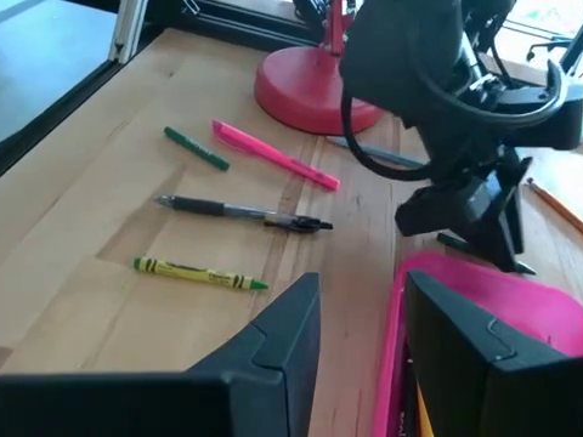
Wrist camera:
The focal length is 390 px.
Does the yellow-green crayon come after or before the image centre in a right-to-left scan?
after
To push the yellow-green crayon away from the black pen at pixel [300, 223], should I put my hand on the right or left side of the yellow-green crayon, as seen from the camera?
right
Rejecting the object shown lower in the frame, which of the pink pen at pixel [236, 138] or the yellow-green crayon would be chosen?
the pink pen
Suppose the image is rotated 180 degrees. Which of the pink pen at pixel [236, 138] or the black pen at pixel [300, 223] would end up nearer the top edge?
the black pen
